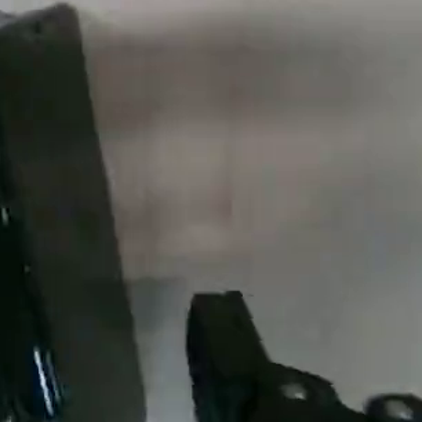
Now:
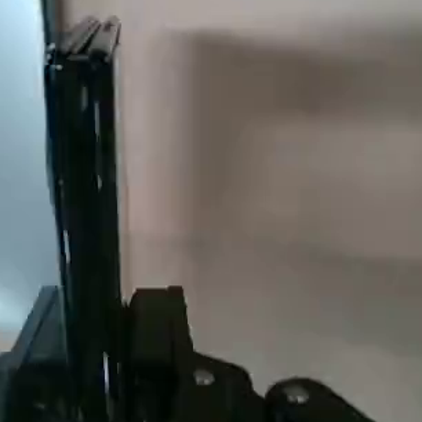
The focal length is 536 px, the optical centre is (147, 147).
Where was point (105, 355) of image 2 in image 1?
on the gripper
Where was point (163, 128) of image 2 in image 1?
out of view
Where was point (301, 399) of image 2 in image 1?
on the gripper
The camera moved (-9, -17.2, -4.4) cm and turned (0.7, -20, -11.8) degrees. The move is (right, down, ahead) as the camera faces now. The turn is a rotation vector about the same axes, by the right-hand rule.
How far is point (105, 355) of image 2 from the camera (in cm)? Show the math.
Same point in image 1: it moves with the camera, so can't triangulate
Depth: about 10.8 cm
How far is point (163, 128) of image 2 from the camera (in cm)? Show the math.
Same point in image 1: out of view, so can't triangulate
Depth: about 20.8 cm
